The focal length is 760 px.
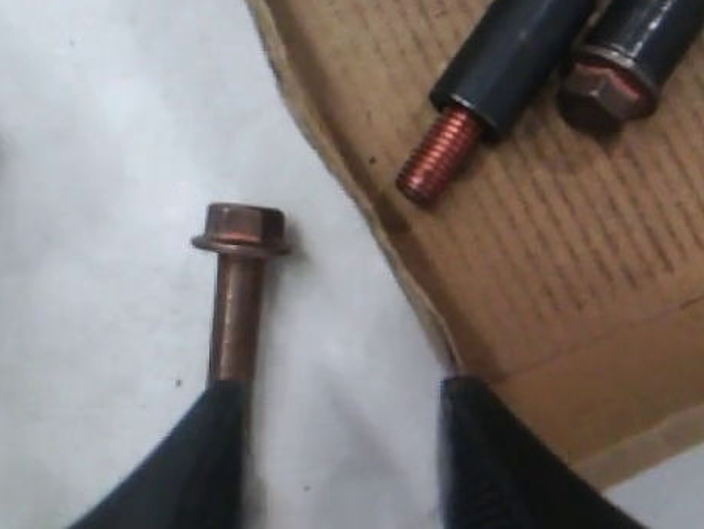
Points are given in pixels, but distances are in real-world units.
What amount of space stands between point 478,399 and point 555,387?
2.03 inches

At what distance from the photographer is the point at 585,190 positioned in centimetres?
16.3

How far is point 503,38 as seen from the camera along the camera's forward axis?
146 mm

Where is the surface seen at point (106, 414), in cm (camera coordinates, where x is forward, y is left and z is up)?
(15.9, 5.1, -3.1)

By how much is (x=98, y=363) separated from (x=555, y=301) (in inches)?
3.81

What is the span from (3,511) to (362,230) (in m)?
0.093

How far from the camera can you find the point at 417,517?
0.164 metres

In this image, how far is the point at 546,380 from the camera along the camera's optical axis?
158 millimetres

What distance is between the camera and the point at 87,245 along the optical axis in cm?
15.8

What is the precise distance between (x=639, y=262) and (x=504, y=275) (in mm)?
29

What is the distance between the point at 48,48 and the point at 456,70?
8.5 centimetres

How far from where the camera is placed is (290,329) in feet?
0.529

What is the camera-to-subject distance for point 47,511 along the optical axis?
0.522ft

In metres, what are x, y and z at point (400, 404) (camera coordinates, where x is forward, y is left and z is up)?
(0.163, -0.010, -0.029)

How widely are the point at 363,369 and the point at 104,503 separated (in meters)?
0.086

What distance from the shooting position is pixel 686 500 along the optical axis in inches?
6.58

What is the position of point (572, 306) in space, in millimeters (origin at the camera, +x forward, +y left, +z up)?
(163, -47, -9)

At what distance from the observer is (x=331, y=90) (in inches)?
6.26
